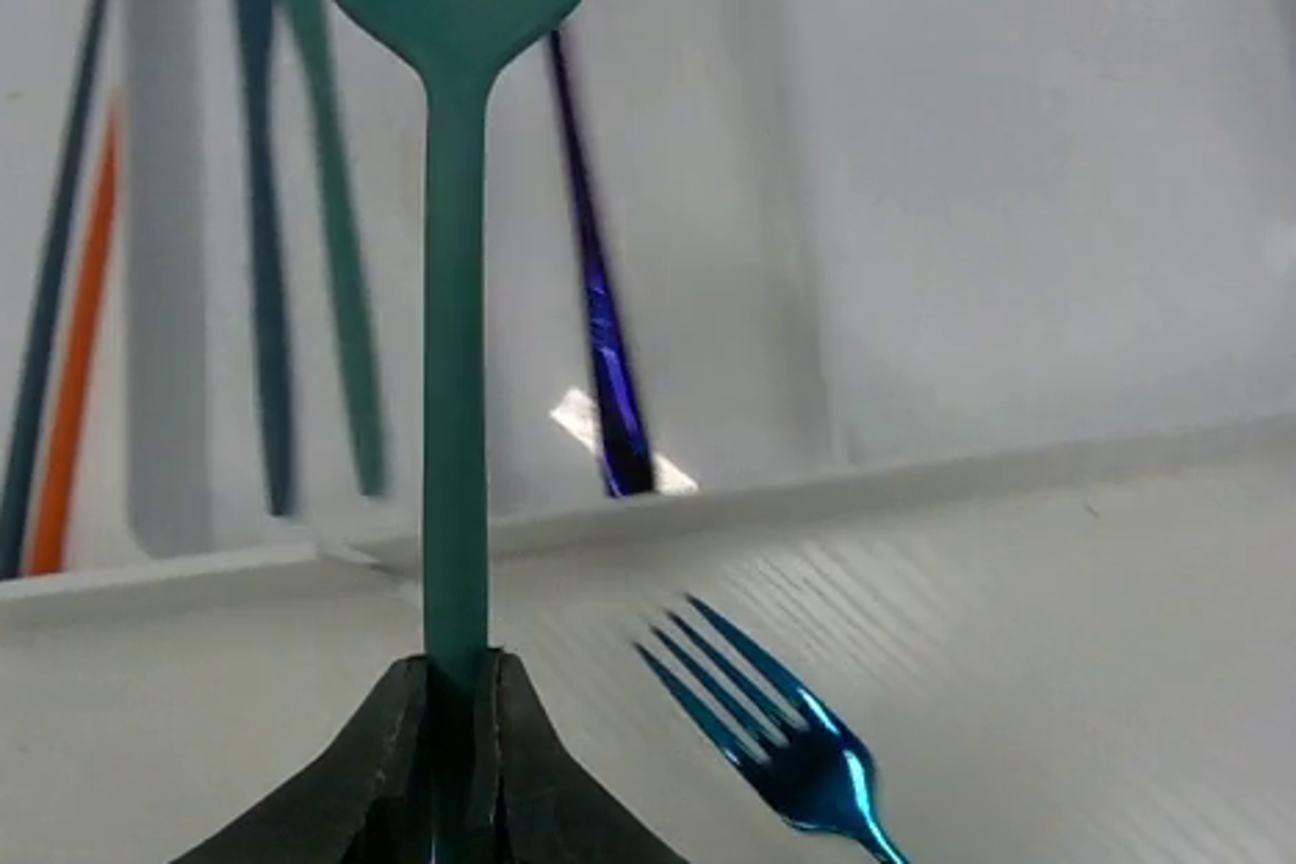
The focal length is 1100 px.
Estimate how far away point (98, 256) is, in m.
0.310
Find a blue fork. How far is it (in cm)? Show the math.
Location: (785, 738)
Opposite edges: (751, 784), (829, 710)
Size in the image = √((829 - 751)² + (784 - 710)²) = 108 px
Actual size ≈ 2.3 cm
Depth = focal length × actual size / size in the image = 1100 × 2.3 / 108 = 23.4 cm
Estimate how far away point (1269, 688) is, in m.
0.209
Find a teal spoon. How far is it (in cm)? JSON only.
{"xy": [458, 281], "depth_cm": 14.3}
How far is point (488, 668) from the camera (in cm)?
13.5
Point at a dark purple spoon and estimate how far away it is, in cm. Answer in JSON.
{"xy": [596, 281], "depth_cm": 26.1}
